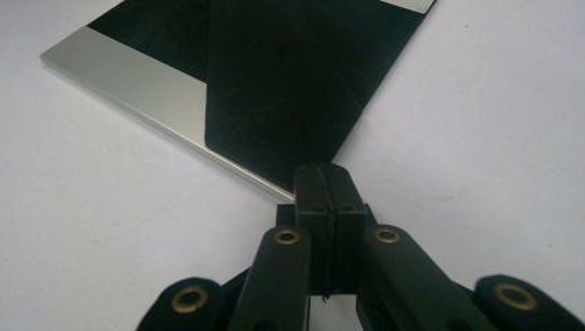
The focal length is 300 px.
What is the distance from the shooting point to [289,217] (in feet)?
0.270

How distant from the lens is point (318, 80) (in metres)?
0.145

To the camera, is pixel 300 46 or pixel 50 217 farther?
pixel 300 46

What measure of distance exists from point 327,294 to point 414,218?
0.051m

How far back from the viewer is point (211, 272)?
0.103m

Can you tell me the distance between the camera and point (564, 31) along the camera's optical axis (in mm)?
161

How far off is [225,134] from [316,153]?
44 millimetres

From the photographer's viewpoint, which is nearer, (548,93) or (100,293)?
(100,293)

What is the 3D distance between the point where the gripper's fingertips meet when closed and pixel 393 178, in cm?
3.2

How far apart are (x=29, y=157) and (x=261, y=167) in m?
0.101

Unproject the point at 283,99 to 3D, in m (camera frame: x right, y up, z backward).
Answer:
(-0.004, 0.030, -0.140)

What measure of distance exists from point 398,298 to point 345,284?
0.026 meters

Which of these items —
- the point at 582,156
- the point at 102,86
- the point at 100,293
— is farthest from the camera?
the point at 102,86

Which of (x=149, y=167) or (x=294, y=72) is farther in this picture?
(x=294, y=72)

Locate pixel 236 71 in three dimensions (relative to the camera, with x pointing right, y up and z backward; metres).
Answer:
(-0.028, 0.047, -0.149)

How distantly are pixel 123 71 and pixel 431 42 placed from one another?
0.162 metres

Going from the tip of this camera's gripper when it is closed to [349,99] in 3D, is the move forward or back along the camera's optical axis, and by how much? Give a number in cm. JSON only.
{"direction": "forward", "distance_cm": 2.7}

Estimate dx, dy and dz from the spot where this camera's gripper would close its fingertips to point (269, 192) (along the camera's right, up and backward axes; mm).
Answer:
(-17, -4, -3)

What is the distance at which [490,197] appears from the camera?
0.114 metres

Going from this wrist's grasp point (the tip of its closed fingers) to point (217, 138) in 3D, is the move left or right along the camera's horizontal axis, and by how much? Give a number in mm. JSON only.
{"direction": "left", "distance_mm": 41}

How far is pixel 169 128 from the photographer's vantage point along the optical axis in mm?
133

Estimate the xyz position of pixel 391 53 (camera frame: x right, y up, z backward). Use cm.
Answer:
(5.1, 5.8, -15.4)

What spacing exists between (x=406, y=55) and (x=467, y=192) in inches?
3.07

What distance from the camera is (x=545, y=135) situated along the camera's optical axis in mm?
128

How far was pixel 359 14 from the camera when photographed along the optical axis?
169 mm

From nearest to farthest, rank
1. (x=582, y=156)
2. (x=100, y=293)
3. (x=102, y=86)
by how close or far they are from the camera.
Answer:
(x=100, y=293), (x=582, y=156), (x=102, y=86)

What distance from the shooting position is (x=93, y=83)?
0.150 m
